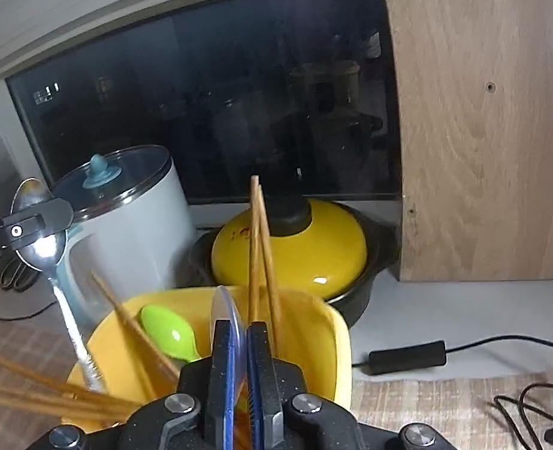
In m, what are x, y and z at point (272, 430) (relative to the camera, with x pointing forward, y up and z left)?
(0.073, -0.046, 0.000)

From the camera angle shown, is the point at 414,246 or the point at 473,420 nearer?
the point at 473,420

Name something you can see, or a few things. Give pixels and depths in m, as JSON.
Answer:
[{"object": "metal spoon", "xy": [43, 243], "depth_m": 0.172}, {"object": "yellow container", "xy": [335, 344], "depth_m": 0.170}, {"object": "checked cloth", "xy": [470, 416], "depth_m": 0.242}]

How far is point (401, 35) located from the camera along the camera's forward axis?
0.910 ft

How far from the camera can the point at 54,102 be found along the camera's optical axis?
505 millimetres

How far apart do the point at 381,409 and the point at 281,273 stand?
0.143 metres

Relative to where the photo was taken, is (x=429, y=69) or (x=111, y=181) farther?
(x=111, y=181)

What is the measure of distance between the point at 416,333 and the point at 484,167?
0.563 ft

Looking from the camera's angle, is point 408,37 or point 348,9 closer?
point 408,37

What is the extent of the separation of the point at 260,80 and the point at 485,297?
36.2 cm

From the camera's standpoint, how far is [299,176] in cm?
50.5

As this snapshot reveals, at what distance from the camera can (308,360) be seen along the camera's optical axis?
20.4 centimetres

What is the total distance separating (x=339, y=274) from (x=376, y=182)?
8.77 inches

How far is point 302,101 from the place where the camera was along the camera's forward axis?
1.444ft

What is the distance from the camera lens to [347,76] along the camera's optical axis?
40.8 cm

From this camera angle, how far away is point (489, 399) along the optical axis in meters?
0.250

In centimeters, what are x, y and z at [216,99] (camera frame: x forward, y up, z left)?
(45.9, 16.5, 7.6)

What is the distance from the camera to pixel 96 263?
0.344m
